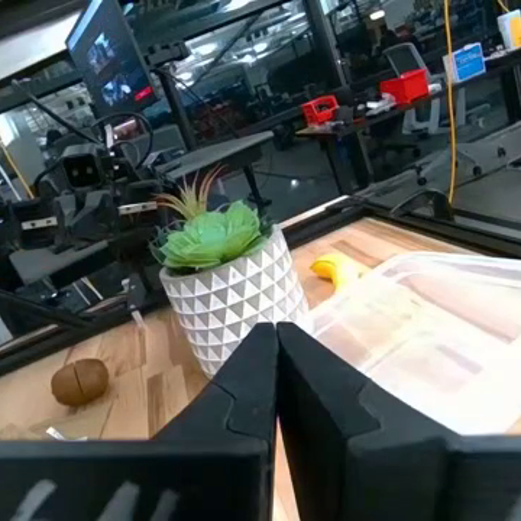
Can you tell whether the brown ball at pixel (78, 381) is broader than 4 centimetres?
yes
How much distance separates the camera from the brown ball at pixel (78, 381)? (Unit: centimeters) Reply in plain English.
Estimated at 53.0 centimetres.
